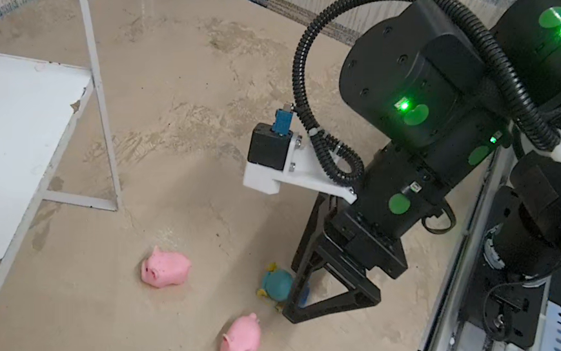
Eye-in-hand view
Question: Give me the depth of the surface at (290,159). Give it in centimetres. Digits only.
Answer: 34.4

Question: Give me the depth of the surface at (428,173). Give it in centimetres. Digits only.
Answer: 32.4

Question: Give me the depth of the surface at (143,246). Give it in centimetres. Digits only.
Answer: 43.8

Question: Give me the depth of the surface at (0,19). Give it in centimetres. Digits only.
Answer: 63.8

